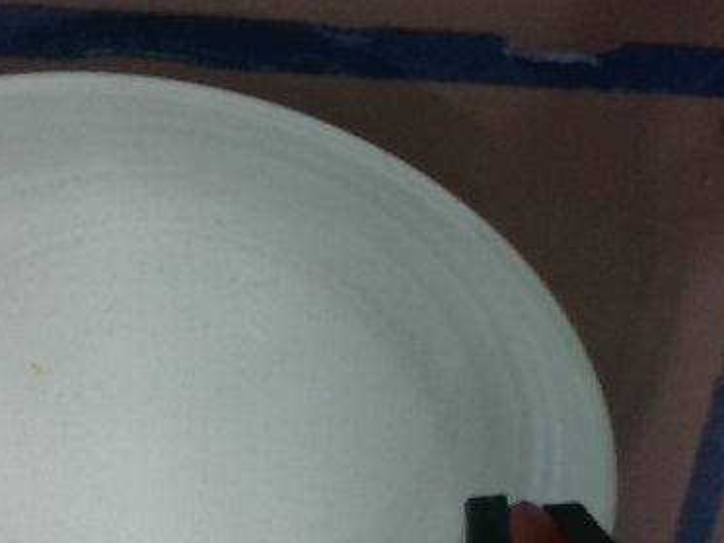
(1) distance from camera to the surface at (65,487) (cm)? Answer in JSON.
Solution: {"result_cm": 23}
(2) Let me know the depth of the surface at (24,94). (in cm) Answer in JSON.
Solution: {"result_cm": 16}
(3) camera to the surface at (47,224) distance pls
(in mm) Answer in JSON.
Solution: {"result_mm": 189}
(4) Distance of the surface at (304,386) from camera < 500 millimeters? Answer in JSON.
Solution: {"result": true}
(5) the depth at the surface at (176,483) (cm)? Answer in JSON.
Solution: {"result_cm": 22}
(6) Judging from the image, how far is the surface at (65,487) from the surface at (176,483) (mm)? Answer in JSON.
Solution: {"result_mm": 27}
